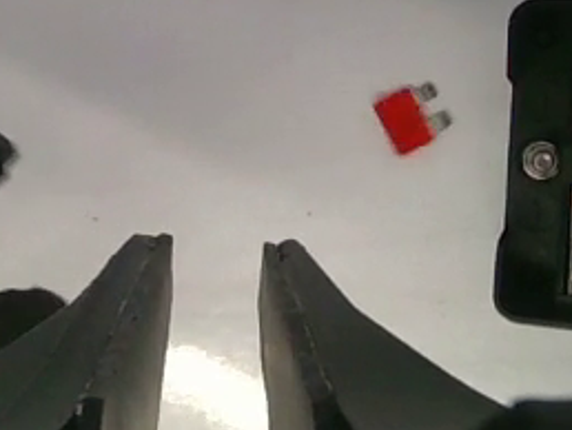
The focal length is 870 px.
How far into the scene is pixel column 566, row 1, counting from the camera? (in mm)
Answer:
About 228 mm.
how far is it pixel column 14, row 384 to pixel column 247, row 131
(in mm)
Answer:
Estimated: 211 mm.
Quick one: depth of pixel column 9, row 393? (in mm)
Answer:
80 mm.
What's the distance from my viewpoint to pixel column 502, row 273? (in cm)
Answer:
Looks like 24.3 cm.
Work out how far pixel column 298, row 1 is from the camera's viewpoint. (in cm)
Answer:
Its depth is about 27.8 cm.
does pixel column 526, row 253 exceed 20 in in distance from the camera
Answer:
No.
